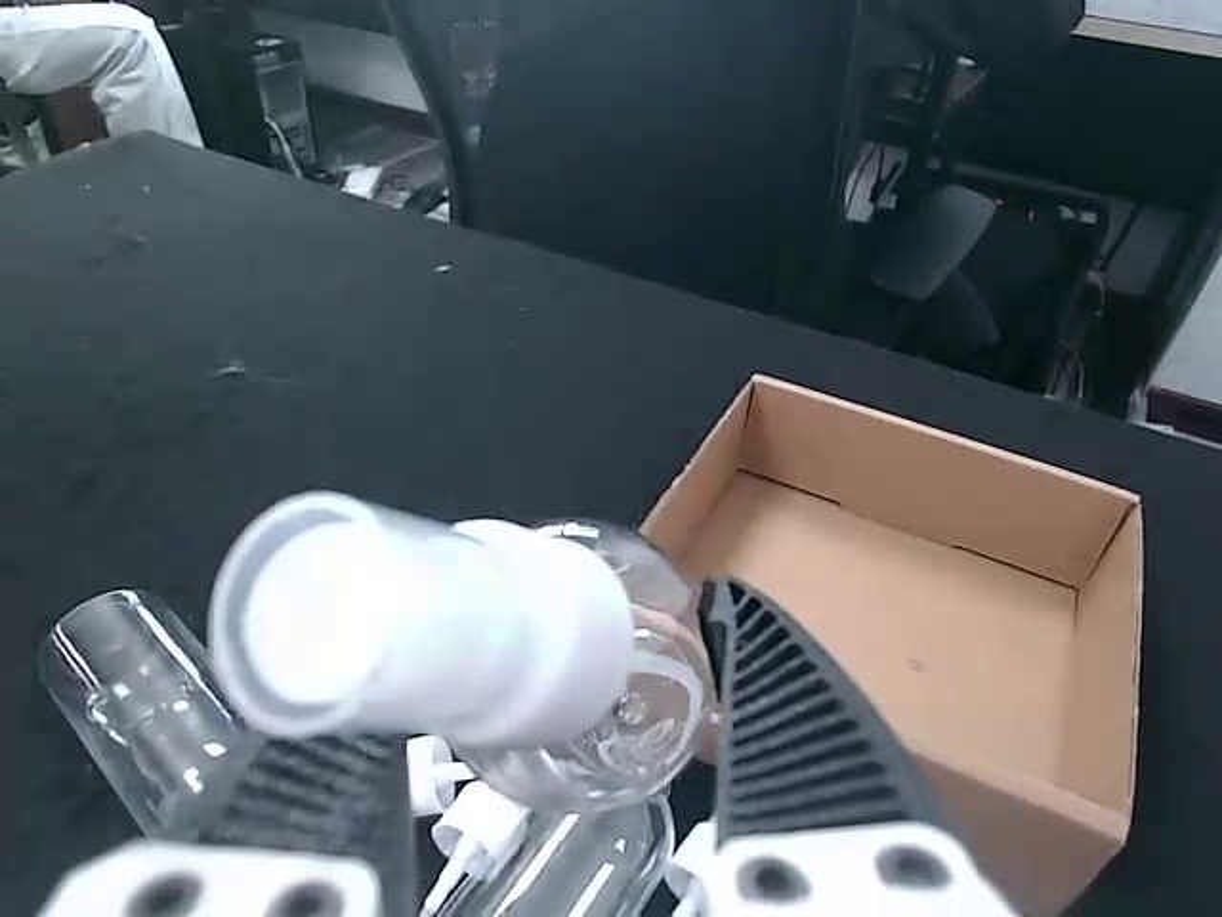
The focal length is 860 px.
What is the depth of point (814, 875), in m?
0.078
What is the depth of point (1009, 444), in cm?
43.1
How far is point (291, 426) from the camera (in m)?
0.428
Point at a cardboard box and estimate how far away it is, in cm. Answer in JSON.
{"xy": [965, 572], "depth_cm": 36.7}
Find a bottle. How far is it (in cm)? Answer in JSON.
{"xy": [545, 650], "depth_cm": 9.0}
